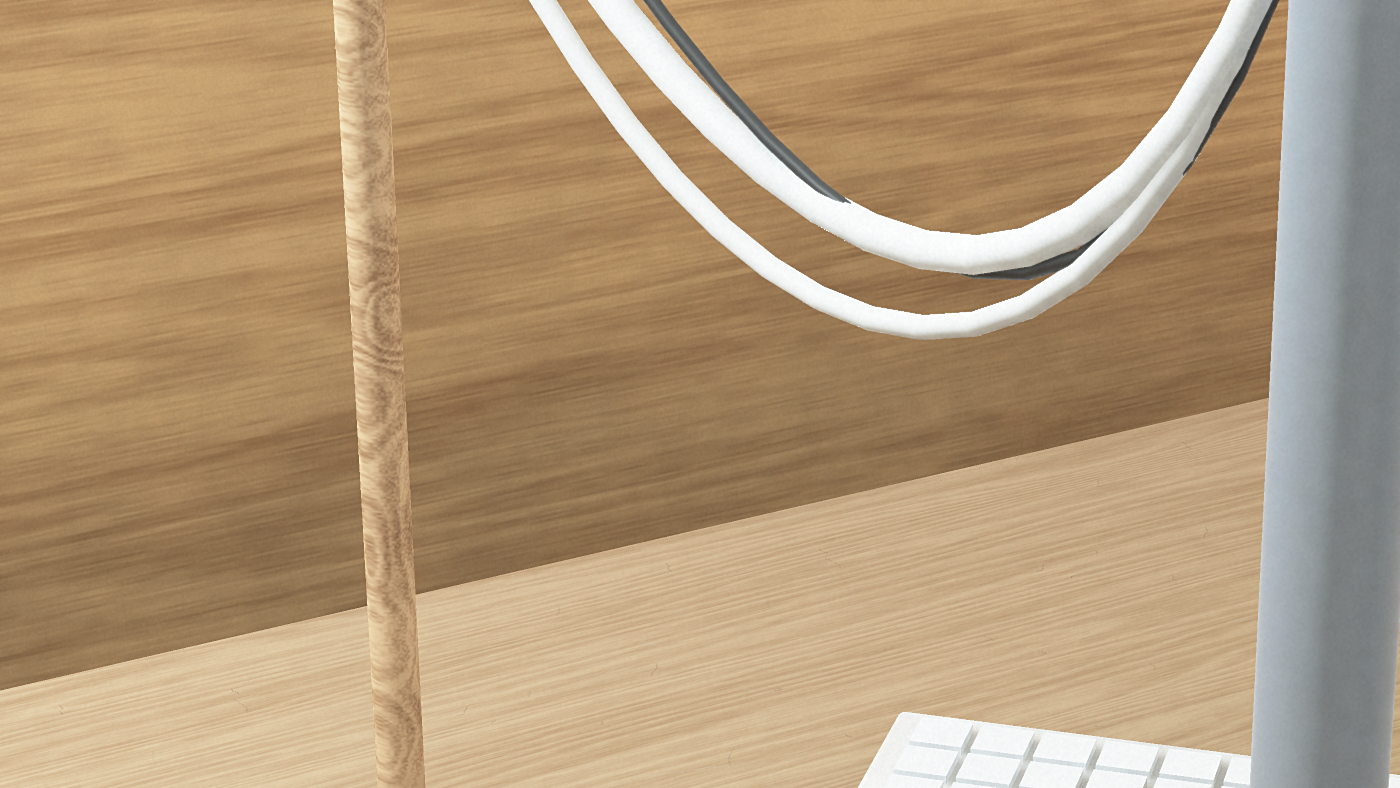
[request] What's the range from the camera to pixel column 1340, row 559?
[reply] 680 mm
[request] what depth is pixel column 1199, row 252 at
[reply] 1430 mm
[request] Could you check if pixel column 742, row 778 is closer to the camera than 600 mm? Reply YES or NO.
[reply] NO
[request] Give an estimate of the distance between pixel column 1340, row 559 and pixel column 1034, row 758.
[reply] 353 mm
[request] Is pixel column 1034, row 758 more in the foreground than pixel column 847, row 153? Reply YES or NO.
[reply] YES
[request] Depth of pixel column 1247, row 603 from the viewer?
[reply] 1159 mm
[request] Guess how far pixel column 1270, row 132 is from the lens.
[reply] 1427 mm
